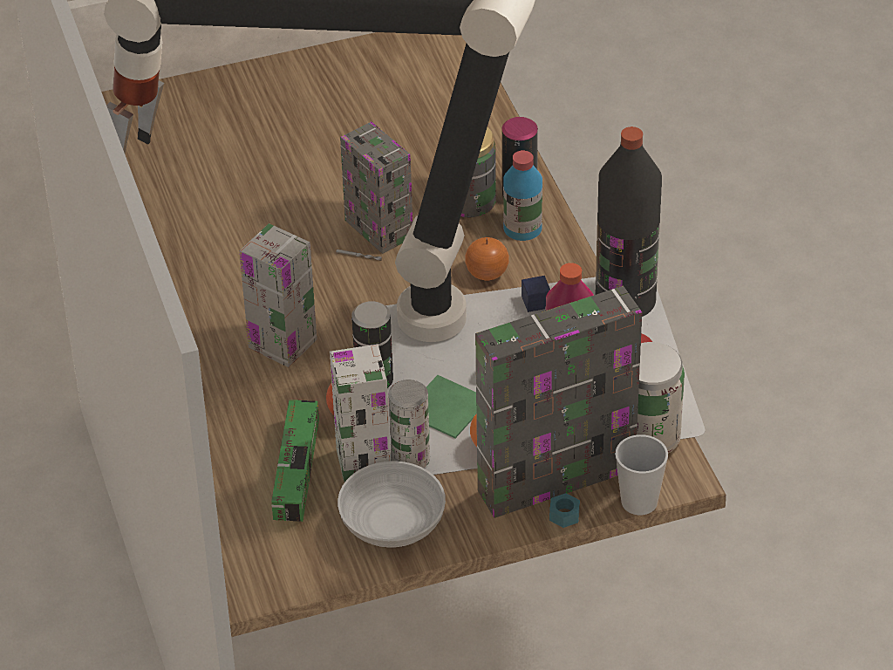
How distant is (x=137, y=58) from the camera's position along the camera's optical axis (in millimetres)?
3664

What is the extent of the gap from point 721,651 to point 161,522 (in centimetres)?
101.8

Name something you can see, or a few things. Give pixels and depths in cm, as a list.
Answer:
- nut (567, 504): 362.2 cm
- bottle (522, 198): 395.2 cm

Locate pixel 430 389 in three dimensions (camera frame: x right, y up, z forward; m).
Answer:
(-0.023, -0.076, 3.786)

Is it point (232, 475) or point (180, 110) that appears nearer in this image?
point (232, 475)

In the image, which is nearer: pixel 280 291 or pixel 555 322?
pixel 555 322

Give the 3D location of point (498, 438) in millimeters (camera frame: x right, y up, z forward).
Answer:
(67, -134, 3512)

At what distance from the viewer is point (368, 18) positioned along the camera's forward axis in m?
3.499

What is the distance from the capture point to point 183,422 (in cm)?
327.5

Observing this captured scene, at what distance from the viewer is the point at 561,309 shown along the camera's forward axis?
3.473 meters

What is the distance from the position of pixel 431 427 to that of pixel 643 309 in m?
0.371

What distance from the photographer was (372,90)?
4.267 meters

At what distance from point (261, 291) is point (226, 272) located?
9.04 inches

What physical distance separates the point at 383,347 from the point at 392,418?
0.148 m

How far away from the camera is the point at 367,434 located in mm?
3605

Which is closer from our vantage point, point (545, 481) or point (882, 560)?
point (545, 481)

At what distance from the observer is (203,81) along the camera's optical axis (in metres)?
4.290

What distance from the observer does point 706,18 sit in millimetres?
5517
